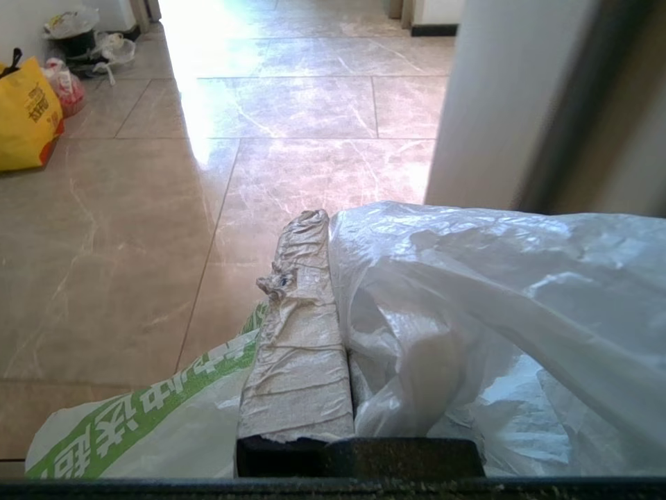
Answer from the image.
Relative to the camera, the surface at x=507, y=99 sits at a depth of 0.25 metres.
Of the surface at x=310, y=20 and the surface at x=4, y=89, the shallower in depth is the surface at x=4, y=89.
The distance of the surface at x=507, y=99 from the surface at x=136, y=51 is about 1.95 metres.
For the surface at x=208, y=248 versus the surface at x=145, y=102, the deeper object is the surface at x=145, y=102.
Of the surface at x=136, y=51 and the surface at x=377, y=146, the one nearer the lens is the surface at x=377, y=146.
